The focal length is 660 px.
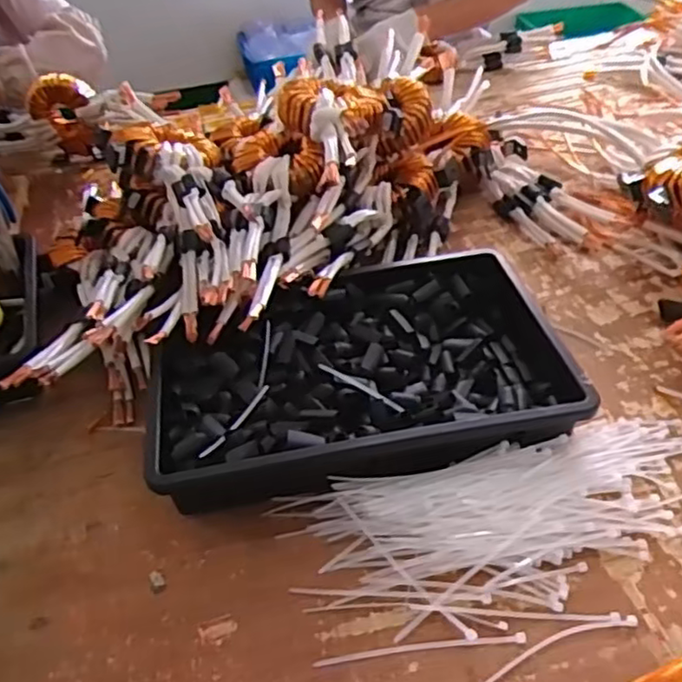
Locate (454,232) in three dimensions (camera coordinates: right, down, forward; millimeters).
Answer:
(146, -140, 852)

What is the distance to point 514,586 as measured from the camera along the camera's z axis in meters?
0.49

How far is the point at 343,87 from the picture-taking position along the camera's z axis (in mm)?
767

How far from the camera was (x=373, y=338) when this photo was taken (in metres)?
0.64

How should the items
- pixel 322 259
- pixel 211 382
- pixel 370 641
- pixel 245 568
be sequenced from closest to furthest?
pixel 370 641 < pixel 245 568 < pixel 211 382 < pixel 322 259

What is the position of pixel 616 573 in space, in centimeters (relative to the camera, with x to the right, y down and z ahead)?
(20.7, 17.5, 49.3)

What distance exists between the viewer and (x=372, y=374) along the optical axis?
2.024 feet

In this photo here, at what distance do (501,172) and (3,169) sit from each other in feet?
2.50

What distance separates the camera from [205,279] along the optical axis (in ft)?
2.03

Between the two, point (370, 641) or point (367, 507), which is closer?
point (370, 641)

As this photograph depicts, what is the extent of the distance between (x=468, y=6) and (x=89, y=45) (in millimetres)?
688

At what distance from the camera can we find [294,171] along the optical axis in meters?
0.74

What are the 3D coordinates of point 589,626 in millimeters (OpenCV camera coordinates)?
(176, 202, 464)

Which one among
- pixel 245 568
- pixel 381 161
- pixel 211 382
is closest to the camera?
pixel 245 568

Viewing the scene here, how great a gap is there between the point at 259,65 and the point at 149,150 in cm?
206.0

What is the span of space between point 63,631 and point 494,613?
1.032 ft

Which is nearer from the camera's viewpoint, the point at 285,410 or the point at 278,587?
the point at 278,587

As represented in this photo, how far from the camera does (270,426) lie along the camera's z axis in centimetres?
54.6

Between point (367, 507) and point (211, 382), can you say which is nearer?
point (367, 507)

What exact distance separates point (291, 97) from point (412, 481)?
450 mm

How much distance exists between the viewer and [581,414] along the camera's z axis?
545mm

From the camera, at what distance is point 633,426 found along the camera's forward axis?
1.922ft

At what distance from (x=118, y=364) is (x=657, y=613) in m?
0.52
